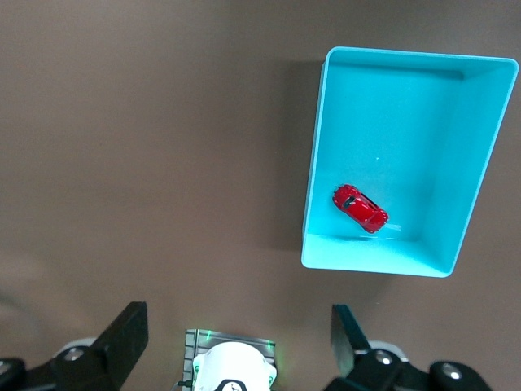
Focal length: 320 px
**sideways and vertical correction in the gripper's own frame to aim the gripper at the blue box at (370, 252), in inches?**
It's 7.8 inches right and 3.0 inches down in the gripper's frame.

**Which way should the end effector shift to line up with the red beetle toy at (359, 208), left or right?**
The answer is right.

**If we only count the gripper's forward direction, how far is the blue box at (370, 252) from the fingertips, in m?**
The blue box at (370, 252) is 0.358 metres ahead.

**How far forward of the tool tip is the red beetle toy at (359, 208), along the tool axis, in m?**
0.359 metres.

